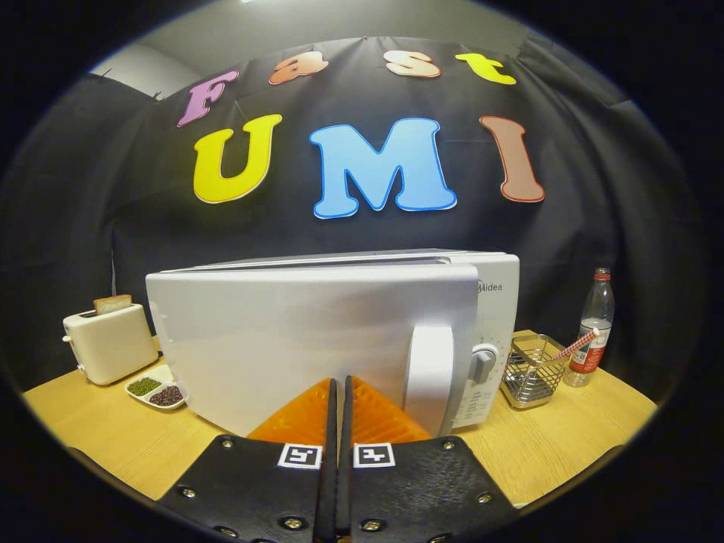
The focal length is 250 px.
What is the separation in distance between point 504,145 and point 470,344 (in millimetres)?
662

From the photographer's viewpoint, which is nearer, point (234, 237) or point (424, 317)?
point (424, 317)

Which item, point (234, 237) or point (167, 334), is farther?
point (234, 237)

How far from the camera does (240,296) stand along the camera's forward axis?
148 mm

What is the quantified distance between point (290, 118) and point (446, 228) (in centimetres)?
55.6

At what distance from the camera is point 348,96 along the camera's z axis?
0.539 m

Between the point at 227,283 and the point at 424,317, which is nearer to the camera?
the point at 424,317

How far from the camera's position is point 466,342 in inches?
5.13

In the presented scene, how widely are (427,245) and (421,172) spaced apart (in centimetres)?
20.1

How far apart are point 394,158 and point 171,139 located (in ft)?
2.684

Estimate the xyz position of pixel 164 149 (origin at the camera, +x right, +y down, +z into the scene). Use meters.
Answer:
(-0.707, -0.531, 0.572)

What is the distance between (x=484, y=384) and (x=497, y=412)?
0.116 meters

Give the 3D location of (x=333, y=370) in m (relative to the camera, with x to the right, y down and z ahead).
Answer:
(-0.017, 0.069, 0.139)

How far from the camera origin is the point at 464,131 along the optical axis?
51.0cm

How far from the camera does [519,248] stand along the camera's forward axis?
52.7 cm

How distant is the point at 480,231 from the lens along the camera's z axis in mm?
532

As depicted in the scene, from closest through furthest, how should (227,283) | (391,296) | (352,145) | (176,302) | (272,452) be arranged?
(272,452) → (391,296) → (227,283) → (176,302) → (352,145)

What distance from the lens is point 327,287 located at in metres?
0.133

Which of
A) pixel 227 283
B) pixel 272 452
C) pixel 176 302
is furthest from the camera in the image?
pixel 176 302

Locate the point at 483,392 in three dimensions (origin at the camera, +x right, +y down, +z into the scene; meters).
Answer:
(0.137, 0.149, 0.216)

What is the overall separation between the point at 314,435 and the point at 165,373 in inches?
18.68

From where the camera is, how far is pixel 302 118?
0.556m

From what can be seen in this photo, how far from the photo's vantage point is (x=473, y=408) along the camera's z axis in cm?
22.0
